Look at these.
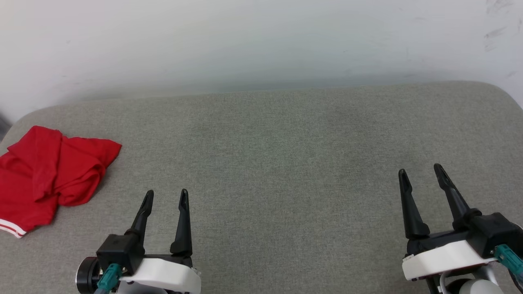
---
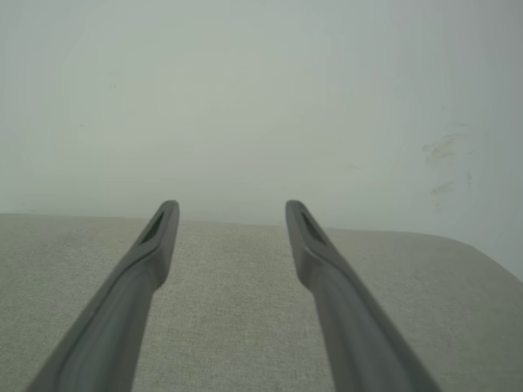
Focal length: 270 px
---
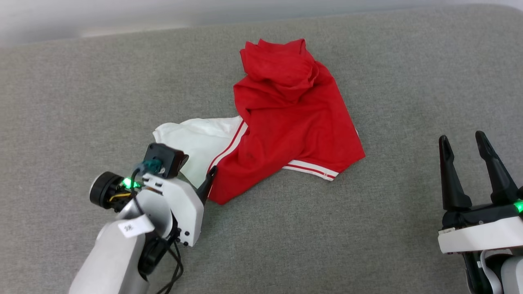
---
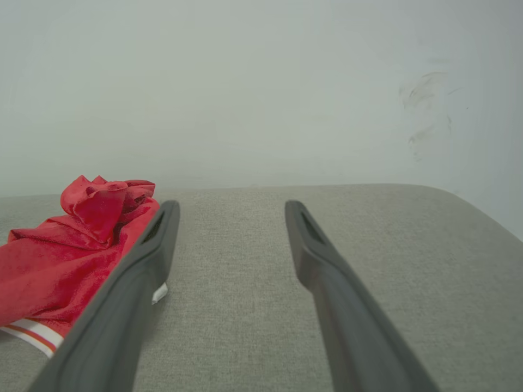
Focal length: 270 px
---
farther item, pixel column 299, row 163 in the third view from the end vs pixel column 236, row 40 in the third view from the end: Pixel column 299, row 163 in the third view from the end
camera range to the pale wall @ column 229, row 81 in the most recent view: 0.51 meters
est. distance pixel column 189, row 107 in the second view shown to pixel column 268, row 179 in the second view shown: 0.24 meters
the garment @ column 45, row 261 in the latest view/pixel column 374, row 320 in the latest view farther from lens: The garment @ column 45, row 261 in the latest view
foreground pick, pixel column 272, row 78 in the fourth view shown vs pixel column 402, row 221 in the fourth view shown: Pixel column 402, row 221 in the fourth view shown
